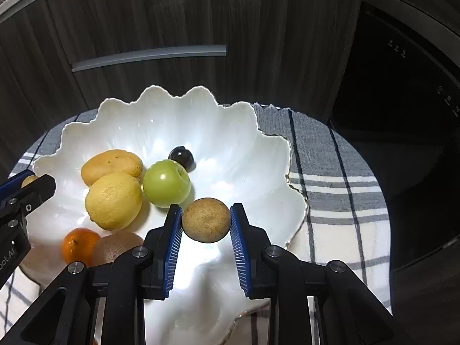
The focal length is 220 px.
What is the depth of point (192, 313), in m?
0.15
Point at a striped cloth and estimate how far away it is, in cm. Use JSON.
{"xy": [346, 226], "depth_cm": 19.8}
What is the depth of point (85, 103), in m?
0.81
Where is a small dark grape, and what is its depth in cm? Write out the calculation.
Location: (179, 154)
Endpoints: (172, 149), (193, 163)
Span in the image = sqrt((193 - 172)**2 + (163 - 149)**2) = 25 px
True span ~ 2.9 cm
Distance = focal length * true span / span in the image = 220 * 2.9 / 25 = 25.5 cm
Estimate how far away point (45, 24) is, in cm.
51.9
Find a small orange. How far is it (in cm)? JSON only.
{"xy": [77, 243], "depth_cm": 16.3}
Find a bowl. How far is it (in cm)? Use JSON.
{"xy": [244, 165], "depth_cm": 22.6}
